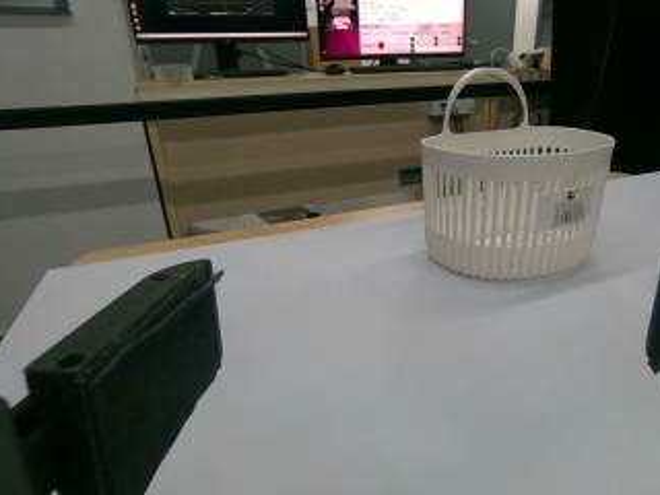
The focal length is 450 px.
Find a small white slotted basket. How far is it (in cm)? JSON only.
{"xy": [512, 180], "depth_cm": 31.5}
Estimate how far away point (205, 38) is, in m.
1.612
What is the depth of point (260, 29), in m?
1.667
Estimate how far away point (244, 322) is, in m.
0.309
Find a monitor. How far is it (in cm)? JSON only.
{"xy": [382, 29], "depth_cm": 176.7}
